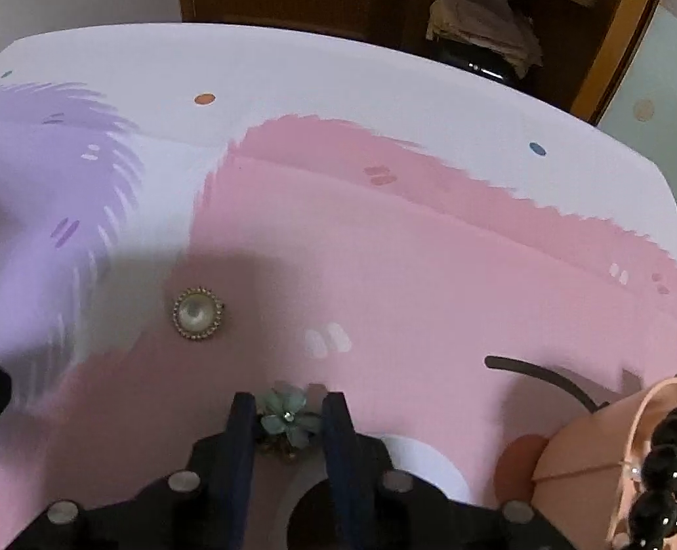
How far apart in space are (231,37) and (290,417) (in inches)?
10.89

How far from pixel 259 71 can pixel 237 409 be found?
0.217 meters

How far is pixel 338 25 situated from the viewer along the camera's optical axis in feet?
4.134

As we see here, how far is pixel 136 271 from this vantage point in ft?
0.478

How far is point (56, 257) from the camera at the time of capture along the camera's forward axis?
14.4cm

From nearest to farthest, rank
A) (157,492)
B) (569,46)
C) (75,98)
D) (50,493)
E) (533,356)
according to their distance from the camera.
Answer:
(157,492), (50,493), (533,356), (75,98), (569,46)

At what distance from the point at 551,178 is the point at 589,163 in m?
0.057

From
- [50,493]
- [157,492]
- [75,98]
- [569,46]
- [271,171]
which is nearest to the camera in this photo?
[157,492]

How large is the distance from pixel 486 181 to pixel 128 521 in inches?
8.31

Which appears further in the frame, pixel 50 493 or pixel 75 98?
pixel 75 98

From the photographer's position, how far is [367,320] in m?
0.148

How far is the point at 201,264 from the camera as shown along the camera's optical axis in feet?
0.497

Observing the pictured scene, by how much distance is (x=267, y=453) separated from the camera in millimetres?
117

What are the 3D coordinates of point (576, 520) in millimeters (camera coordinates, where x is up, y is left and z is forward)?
(-73, -78, 92)

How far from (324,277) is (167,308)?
61 mm

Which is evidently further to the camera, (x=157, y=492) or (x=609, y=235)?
(x=609, y=235)

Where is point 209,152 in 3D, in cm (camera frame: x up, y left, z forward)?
(6.2, 6.3, 18.7)

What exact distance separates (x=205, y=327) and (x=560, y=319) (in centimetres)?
15.0

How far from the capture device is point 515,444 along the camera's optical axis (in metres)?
0.129

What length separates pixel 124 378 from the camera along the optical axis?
0.401ft

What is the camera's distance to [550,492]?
0.112m

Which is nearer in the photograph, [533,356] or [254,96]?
[533,356]

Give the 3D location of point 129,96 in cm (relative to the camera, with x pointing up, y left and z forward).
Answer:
(11.6, 12.8, 21.1)
